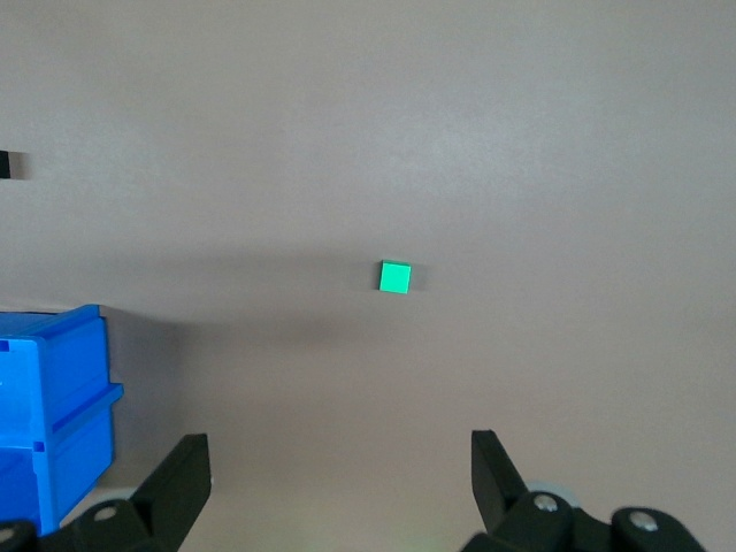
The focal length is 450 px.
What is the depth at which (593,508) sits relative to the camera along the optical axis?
648 mm

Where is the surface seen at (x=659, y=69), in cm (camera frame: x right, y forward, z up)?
(34.6, 52.9, 25.0)

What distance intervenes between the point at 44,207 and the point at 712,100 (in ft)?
2.825

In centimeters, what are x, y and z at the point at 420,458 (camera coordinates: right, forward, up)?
(7.2, 64.2, -26.1)

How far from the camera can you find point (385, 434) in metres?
0.637

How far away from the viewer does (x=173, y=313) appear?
0.614 metres

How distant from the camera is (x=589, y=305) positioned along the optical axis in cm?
58.9

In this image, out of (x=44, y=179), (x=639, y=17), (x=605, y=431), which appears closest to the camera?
(x=639, y=17)

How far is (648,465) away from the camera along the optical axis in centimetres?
63.1

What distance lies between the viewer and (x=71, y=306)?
617mm

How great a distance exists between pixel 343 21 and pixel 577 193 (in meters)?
0.359

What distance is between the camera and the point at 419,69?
53.9 centimetres

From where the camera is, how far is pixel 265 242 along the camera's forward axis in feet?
1.934

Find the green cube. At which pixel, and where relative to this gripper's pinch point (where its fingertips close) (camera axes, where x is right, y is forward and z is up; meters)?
(396,277), offset (0.043, 0.400, 0.060)

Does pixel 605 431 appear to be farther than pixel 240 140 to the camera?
Yes

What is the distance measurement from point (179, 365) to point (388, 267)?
329 mm

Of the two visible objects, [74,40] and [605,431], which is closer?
[74,40]

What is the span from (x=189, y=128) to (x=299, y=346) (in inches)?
12.59
